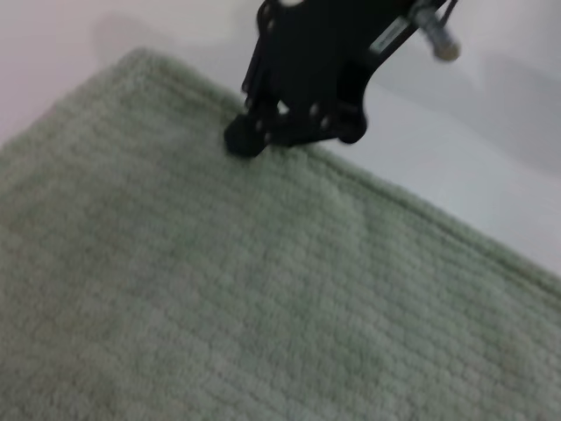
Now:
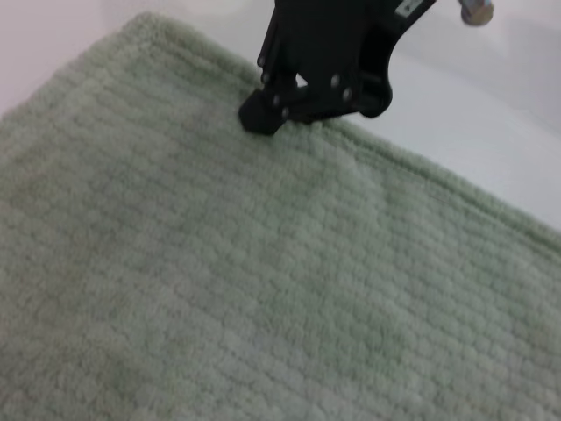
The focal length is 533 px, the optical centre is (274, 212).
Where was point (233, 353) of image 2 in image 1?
[219, 373]
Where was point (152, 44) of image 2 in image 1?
[147, 78]
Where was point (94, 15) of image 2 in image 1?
[92, 49]
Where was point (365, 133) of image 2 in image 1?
[348, 164]
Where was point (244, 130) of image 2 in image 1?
[232, 158]
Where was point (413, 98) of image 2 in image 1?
[394, 132]
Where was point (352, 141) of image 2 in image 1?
[336, 171]
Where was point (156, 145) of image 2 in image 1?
[149, 173]
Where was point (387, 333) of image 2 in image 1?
[365, 356]
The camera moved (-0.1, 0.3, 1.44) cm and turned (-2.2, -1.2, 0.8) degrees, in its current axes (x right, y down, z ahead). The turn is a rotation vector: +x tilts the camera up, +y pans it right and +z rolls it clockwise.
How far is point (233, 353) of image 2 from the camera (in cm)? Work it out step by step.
Match in image 1: (219, 373)
Lens distortion: small
Corrected for the turn = (219, 373) rotated by (2.2, 1.2, -0.8) degrees = (233, 351)
Shift in y = 351 - 353 = -2 px, too small to triangulate
Depth by eye: about 21.5 cm
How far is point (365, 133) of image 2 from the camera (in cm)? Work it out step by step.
Match in image 1: (348, 164)
Lens distortion: small
Corrected for the turn = (348, 164) rotated by (2.2, 1.2, -0.8) degrees = (359, 142)
Shift in y = 142 - 133 = 9 px, too small to triangulate
Depth by eye: about 29.8 cm
